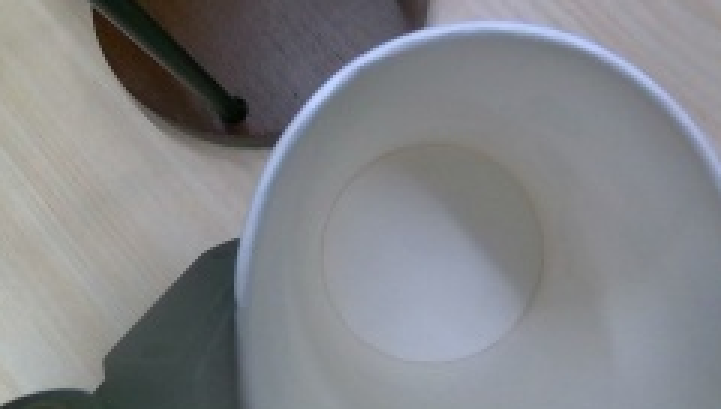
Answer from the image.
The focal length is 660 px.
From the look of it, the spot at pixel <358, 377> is 12.5 cm from the camera.
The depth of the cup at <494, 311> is 14.6 cm.
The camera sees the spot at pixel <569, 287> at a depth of 12.7 cm.
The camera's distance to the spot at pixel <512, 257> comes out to 14.4 cm.
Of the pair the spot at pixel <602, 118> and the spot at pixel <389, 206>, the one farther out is the spot at pixel <389, 206>.
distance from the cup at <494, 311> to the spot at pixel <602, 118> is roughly 6.9 cm
